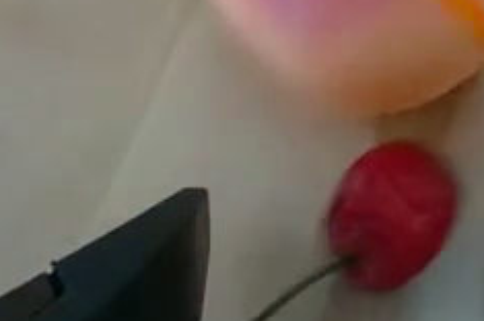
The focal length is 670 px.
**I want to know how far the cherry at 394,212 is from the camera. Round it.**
Around 0.10 m.

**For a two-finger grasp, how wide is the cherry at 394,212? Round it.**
Around 0.02 m.

